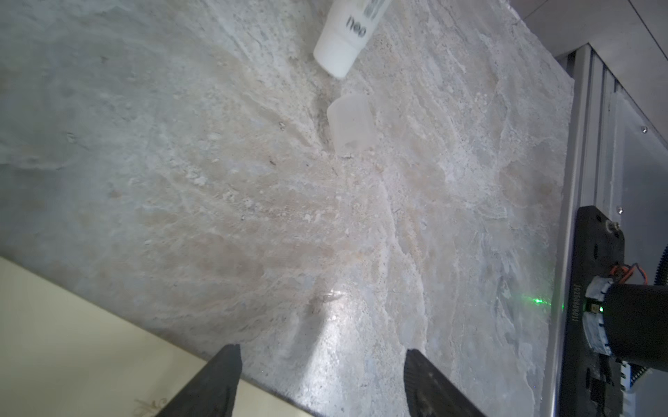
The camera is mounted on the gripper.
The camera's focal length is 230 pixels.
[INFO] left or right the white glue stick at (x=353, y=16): Right.
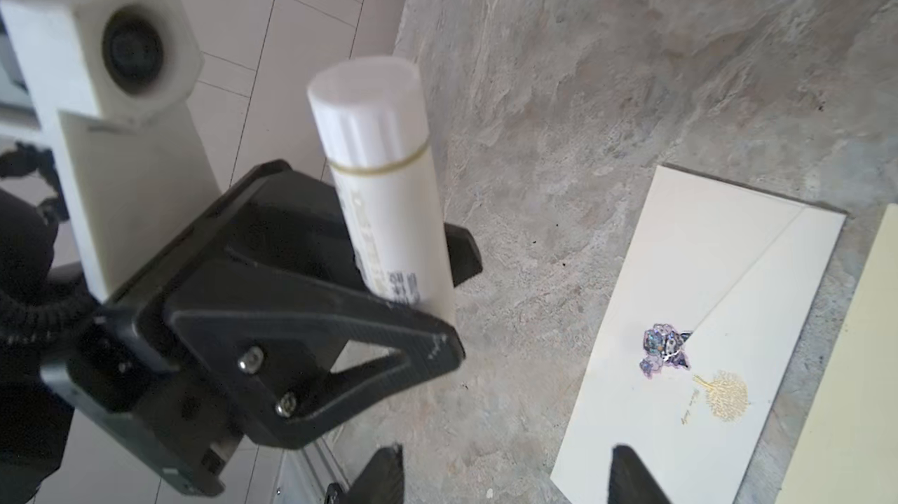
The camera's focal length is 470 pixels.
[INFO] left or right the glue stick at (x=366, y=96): Left.
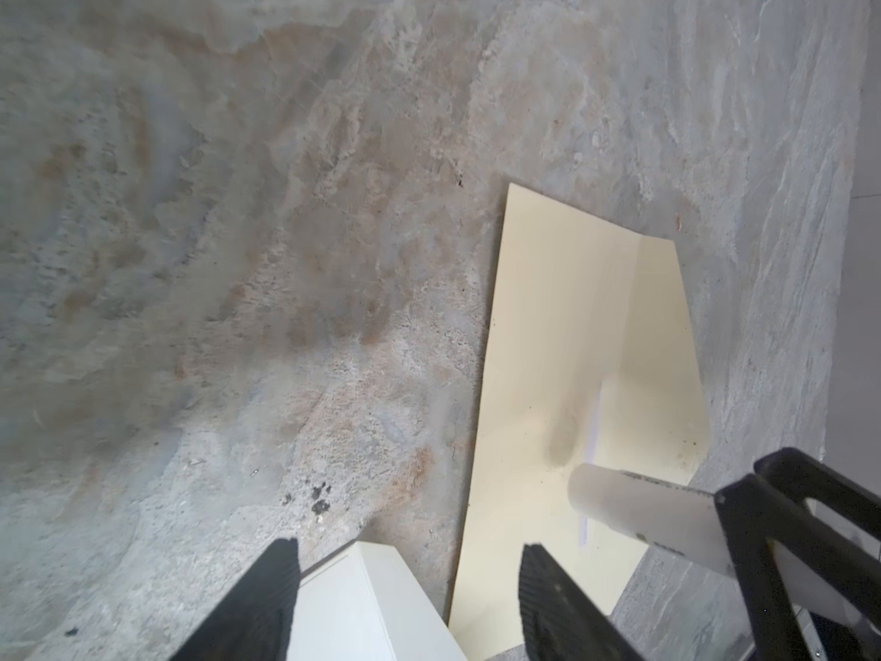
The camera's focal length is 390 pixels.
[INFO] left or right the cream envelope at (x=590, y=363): Right.
